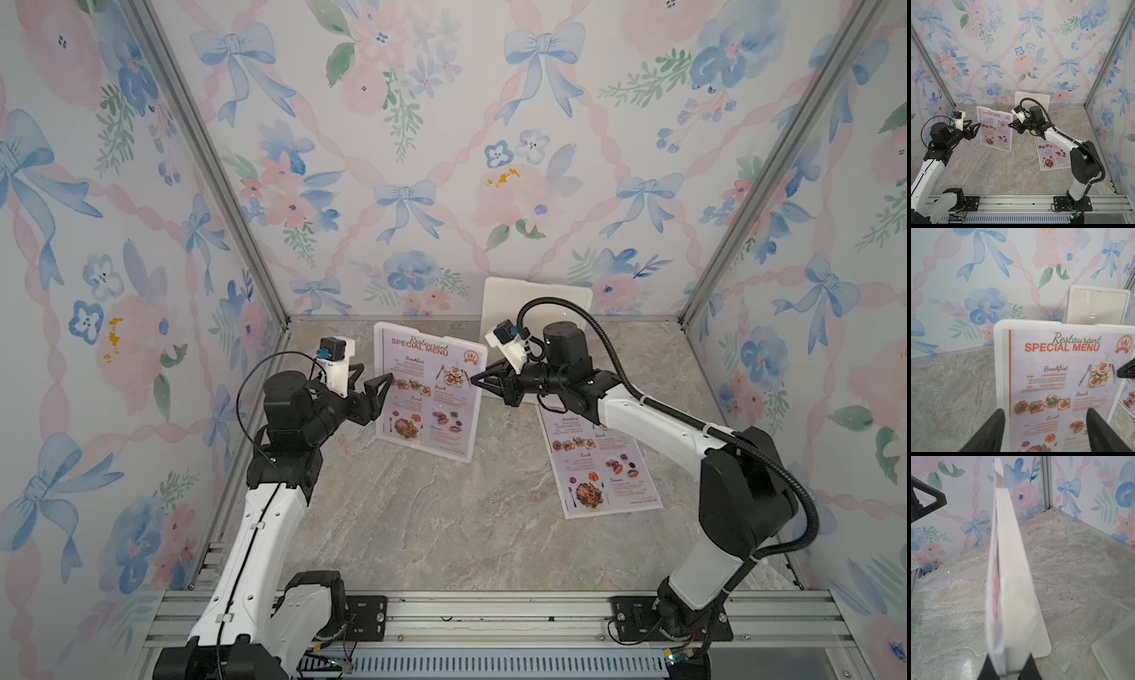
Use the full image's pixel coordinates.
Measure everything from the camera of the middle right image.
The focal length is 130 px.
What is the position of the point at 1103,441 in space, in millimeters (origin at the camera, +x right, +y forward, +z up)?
(43, 59, -51)

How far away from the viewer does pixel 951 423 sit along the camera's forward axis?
1.143ft

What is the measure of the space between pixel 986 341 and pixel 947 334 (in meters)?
0.14

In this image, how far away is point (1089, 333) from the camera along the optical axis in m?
0.15

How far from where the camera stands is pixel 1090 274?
0.56 meters

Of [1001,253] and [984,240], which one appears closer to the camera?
[984,240]

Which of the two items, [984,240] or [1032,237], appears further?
[1032,237]

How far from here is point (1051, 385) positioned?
0.18m

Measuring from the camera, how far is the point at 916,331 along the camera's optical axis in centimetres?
46.5

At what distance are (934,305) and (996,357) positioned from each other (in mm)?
383

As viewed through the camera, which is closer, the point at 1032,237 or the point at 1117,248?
the point at 1032,237

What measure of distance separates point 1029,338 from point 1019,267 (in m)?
0.38

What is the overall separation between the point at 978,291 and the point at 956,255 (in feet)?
0.33

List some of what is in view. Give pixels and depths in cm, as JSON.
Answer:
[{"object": "empty rack", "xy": [1097, 305], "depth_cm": 35.5}]

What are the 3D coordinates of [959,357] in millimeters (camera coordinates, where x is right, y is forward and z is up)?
(-227, 513, -59)

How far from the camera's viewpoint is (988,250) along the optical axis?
0.40 m

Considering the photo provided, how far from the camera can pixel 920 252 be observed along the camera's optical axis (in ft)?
1.20

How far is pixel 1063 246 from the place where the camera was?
1.495 ft
